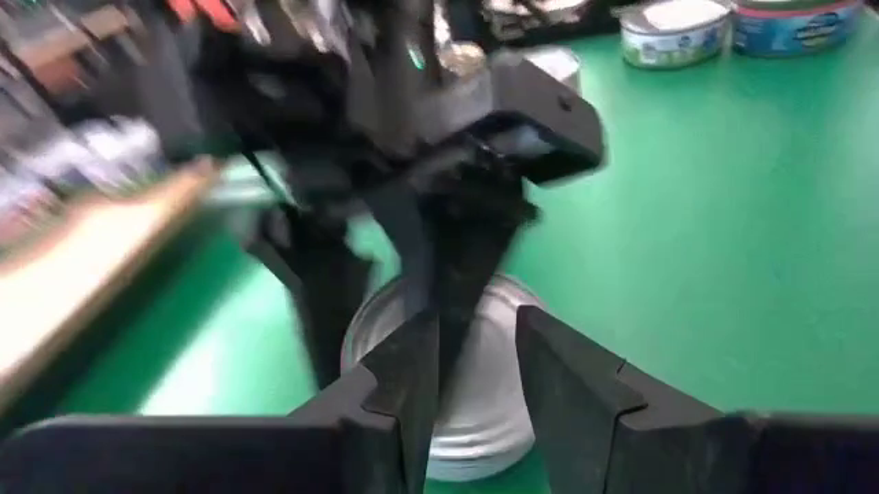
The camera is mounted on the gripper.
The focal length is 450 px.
At what distance from the camera does the tuna tin seen at (673,28) appear?
Around 36.5cm.
Tell me the sideways offset of the tuna tin seen at (673,28) relative to the end effector.
Roughly 18.0cm right.
in the cam frame, jaws up or down toward the tuna tin seen at (673,28)
The answer is up.
